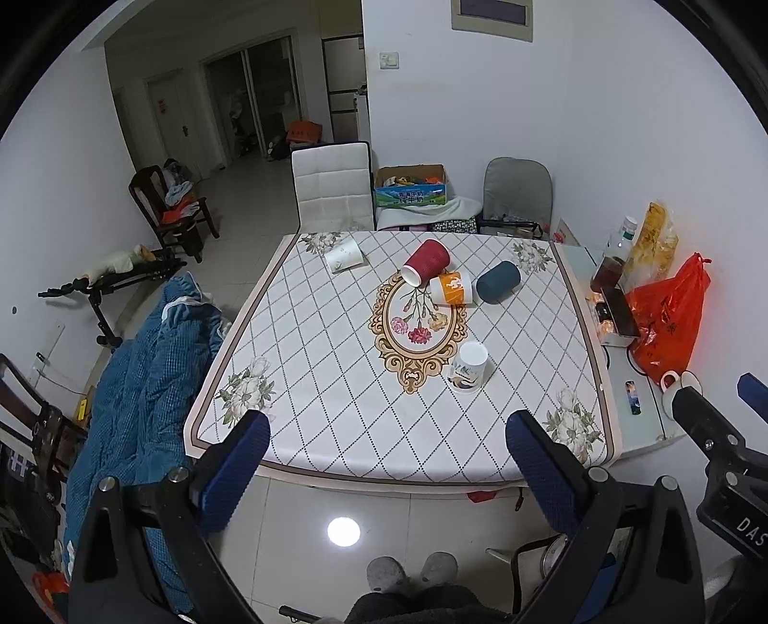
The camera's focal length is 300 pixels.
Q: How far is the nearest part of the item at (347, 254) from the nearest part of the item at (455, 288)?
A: Roughly 8 inches.
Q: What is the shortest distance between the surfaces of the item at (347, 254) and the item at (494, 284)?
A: Roughly 12 inches.
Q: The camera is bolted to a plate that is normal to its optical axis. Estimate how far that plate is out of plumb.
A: Roughly 48 deg.
